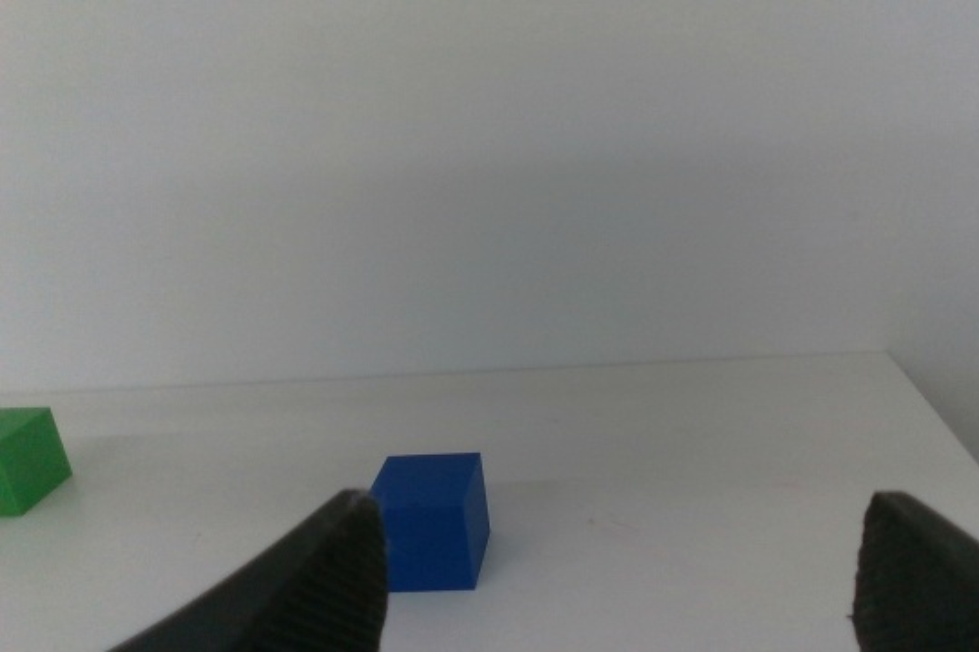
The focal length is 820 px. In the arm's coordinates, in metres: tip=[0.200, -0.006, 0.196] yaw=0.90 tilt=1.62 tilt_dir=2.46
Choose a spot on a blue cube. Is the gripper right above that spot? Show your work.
Blue cube: at (432, 522)
Going straight down, the gripper lands: below the picture
Error right in the picture ≈ -0.089 m
Error up in the picture ≈ 0.245 m
Picture right, in the arm's axes = (cos(yaw), sin(yaw)) = (cos(0.90), sin(0.90)) = (0.622, 0.783)
Picture up, in the arm's axes = (-sin(yaw), cos(yaw)) = (-0.783, 0.622)
Move = error right · picture right + error up · picture up = -0.089 · (0.622, 0.783) + 0.245 · (-0.783, 0.622) = (-0.247, 0.083) m
Target = tip + move = (0.200, -0.006) + (-0.247, 0.083) = (-0.047, 0.077) m
Distance to move = √((-0.247)² + 0.083²) = 0.261 m
Lined up (within 0.02 m)? 0.261 ≥ 0.02, so no
